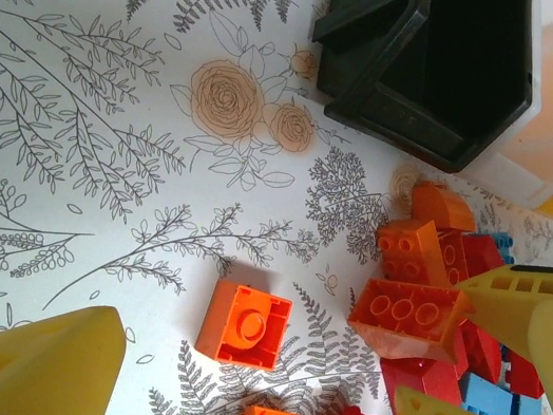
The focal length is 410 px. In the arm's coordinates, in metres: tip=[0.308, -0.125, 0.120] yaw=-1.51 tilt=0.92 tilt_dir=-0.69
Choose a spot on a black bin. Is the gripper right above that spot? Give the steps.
Black bin: at (425, 70)
Where the gripper would land: (155, 287)
Offset right in the image ~ 0.192 m
Offset up in the image ~ 0.146 m
Image right, in the arm's axes = (cos(yaw), sin(yaw)) = (cos(-1.51), sin(-1.51)) = (0.061, -0.998)
Image up, in the arm's axes = (-sin(yaw), cos(yaw)) = (0.998, 0.061)
Move = offset right * image right + offset up * image up = 0.192 * (0.061, -0.998) + 0.146 * (0.998, 0.061) = (0.157, -0.183) m
New position = tip + move = (0.308, -0.125) + (0.157, -0.183) = (0.465, -0.308) m
Length of the move = sqrt(0.157**2 + (-0.183)**2) = 0.241 m
Lined up (within 0.02 m)? 0.241 >= 0.02, so no
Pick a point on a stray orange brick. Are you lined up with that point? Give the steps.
Stray orange brick: at (243, 329)
Where the gripper would land: (155, 287)
Offset right in the image ~ 0.034 m
Offset up in the image ~ -0.020 m
Image right, in the arm's axes = (cos(yaw), sin(yaw)) = (cos(-1.51), sin(-1.51)) = (0.061, -0.998)
Image up, in the arm's axes = (-sin(yaw), cos(yaw)) = (0.998, 0.061)
Move = offset right * image right + offset up * image up = 0.034 * (0.061, -0.998) + (-0.020) * (0.998, 0.061) = (-0.018, -0.035) m
New position = tip + move = (0.308, -0.125) + (-0.018, -0.035) = (0.290, -0.160) m
Length of the move = sqrt((-0.018)**2 + (-0.035)**2) = 0.039 m
Lined up (within 0.02 m)? 0.039 >= 0.02, so no
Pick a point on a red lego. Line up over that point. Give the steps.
Red lego: at (481, 255)
Where the gripper would land: (155, 287)
Offset right in the image ~ 0.221 m
Offset up in the image ~ 0.007 m
Image right, in the arm's axes = (cos(yaw), sin(yaw)) = (cos(-1.51), sin(-1.51)) = (0.061, -0.998)
Image up, in the arm's axes = (-sin(yaw), cos(yaw)) = (0.998, 0.061)
Move = offset right * image right + offset up * image up = 0.221 * (0.061, -0.998) + 0.007 * (0.998, 0.061) = (0.020, -0.220) m
New position = tip + move = (0.308, -0.125) + (0.020, -0.220) = (0.328, -0.345) m
Length of the move = sqrt(0.020**2 + (-0.220)**2) = 0.221 m
Already lined up (within 0.02 m)? 0.221 >= 0.02, so no
